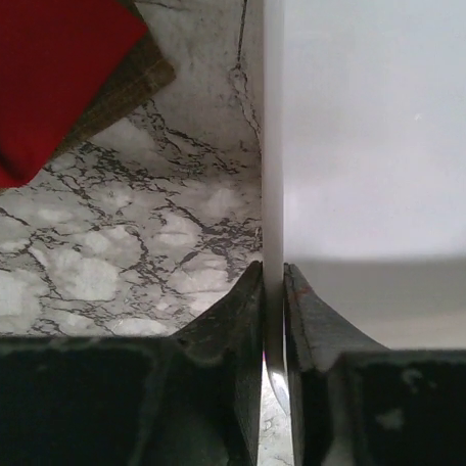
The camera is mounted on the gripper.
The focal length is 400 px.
If the red cloth @ (39, 41) were slid straight up to the top edge of the photo, would it still be in the right half?
a: yes
b: no

b

To keep the part of the red cloth @ (39, 41) in view, which half of the photo should you cover, the right or left?
a: left
b: right

b

